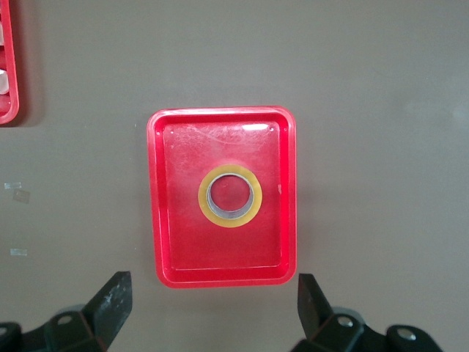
1. the tape located at x=239, y=216 how wide
Report lengths in centimeters. A rough figure will do. Write numbers in words.
Eleven centimetres.
